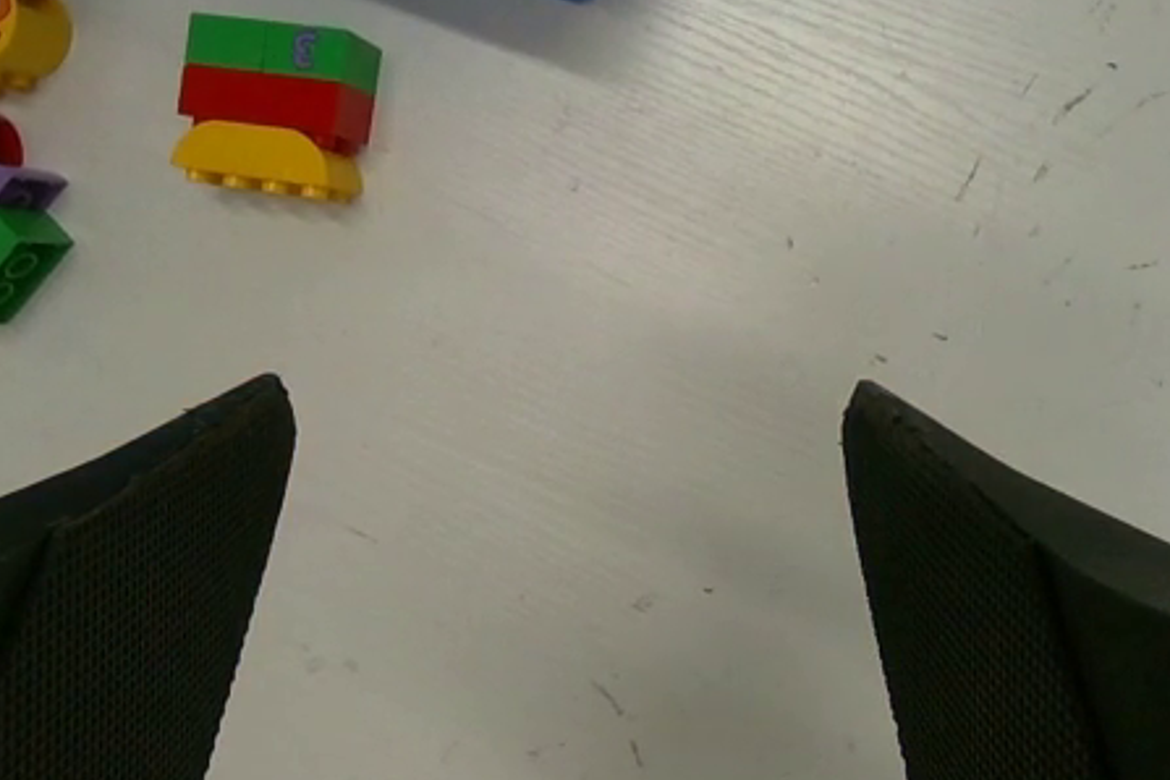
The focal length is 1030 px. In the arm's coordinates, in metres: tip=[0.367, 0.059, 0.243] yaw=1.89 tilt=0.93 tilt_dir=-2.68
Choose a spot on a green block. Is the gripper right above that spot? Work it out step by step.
Green block: at (6, 257)
Where the gripper would land: (704, 353)
Offset right in the image ≈ -0.269 m
Offset up in the image ≈ 0.033 m
Image right, in the arm's axes = (cos(yaw), sin(yaw)) = (cos(1.89), sin(1.89)) = (-0.314, 0.949)
Image up, in the arm's axes = (-sin(yaw), cos(yaw)) = (-0.949, -0.314)
Move = offset right · image right + offset up · image up = -0.269 · (-0.314, 0.949) + 0.033 · (-0.949, -0.314) = (0.053, -0.266) m
Target = tip + move = (0.367, 0.059) + (0.053, -0.266) = (0.420, -0.207) m
Distance to move = √(0.053² + (-0.266)²) = 0.271 m
Lined up (within 0.02 m)? 0.271 ≥ 0.02, so no
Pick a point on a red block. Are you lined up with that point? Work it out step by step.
Red block: at (331, 113)
Where the gripper would land: (704, 353)
Offset right in the image ≈ -0.132 m
Offset up in the image ≈ 0.085 m
Image right, in the arm's axes = (cos(yaw), sin(yaw)) = (cos(1.89), sin(1.89)) = (-0.314, 0.949)
Image up, in the arm's axes = (-sin(yaw), cos(yaw)) = (-0.949, -0.314)
Move = offset right · image right + offset up · image up = -0.132 · (-0.314, 0.949) + 0.085 · (-0.949, -0.314) = (-0.039, -0.152) m
Target = tip + move = (0.367, 0.059) + (-0.039, -0.152) = (0.328, -0.093) m
Distance to move = √((-0.039)² + (-0.152)²) = 0.157 m
Lined up (within 0.02 m)? 0.157 ≥ 0.02, so no
